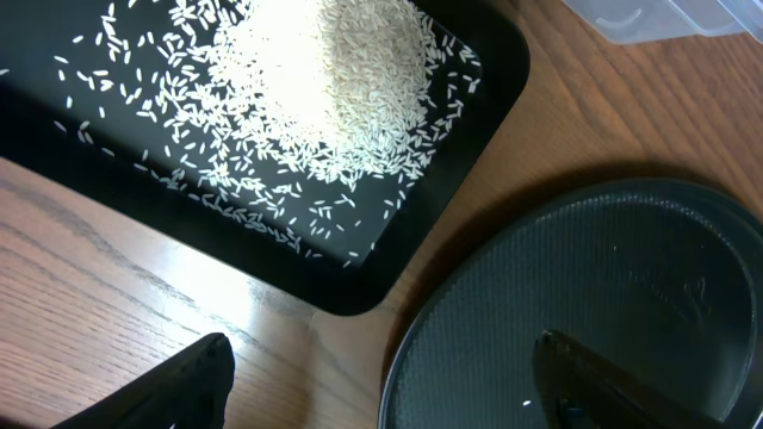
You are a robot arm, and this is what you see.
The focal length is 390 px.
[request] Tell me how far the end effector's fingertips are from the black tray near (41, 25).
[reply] Estimated at 24.1 cm.
